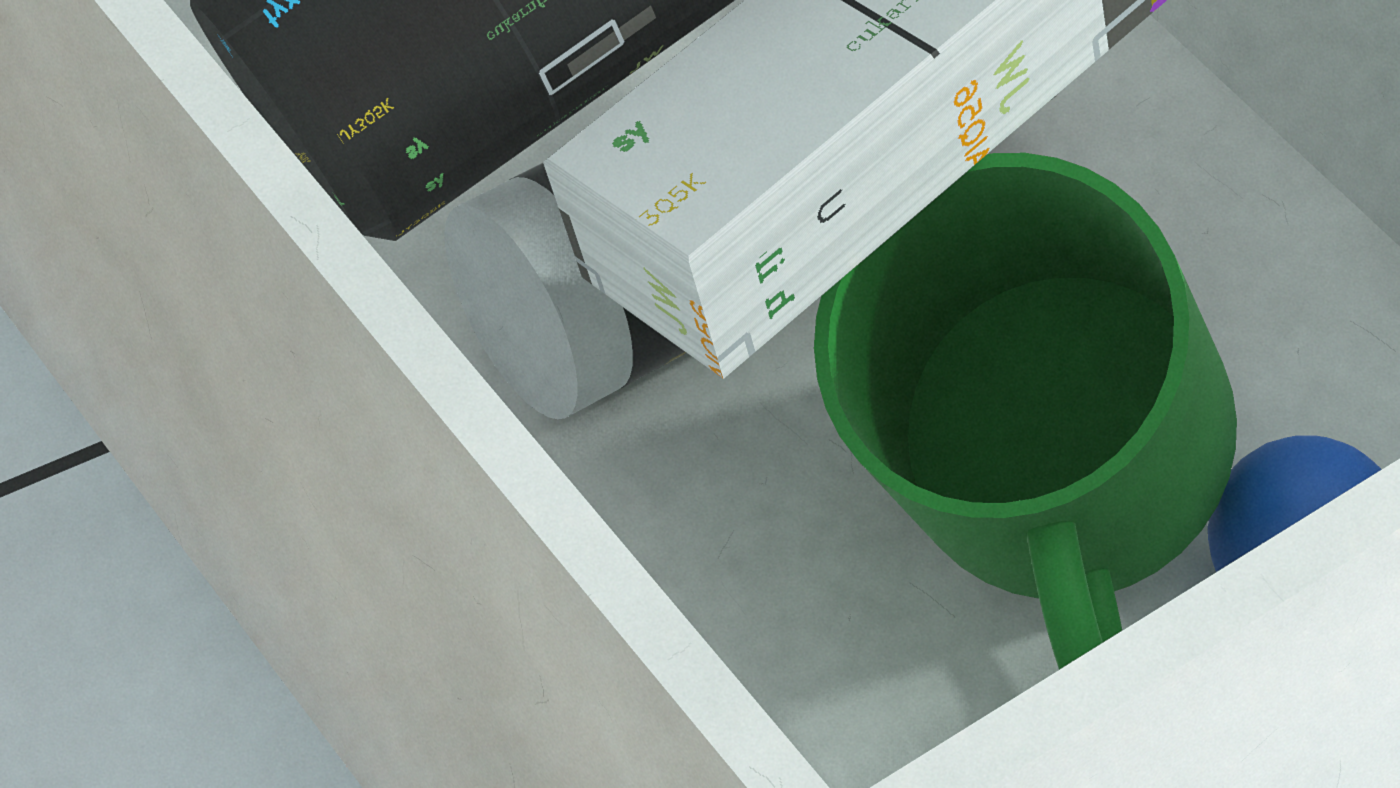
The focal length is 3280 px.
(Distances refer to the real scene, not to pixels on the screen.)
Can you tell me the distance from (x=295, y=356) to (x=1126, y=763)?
0.170 meters

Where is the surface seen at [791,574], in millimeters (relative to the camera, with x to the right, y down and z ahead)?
(21, 40, 734)

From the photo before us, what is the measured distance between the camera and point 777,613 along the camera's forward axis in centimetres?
72.7

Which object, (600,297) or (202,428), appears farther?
(600,297)

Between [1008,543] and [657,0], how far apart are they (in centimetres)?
13.1

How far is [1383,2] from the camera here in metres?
0.763

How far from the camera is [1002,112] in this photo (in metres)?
0.661

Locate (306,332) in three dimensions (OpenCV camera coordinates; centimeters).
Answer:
(-7.1, -1.1, 58.7)

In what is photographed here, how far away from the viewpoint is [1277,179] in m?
0.813

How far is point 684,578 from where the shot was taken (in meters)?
0.732

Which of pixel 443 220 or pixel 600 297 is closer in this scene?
pixel 600 297

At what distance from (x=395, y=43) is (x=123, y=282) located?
0.088 metres

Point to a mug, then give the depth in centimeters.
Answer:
(1034, 387), 73.0 centimeters

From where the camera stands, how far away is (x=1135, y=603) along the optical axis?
0.733 m

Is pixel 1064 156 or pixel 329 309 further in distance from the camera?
pixel 1064 156

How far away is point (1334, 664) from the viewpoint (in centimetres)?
57.1

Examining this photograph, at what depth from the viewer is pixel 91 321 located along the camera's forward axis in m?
0.710

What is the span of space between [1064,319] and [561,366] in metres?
0.113
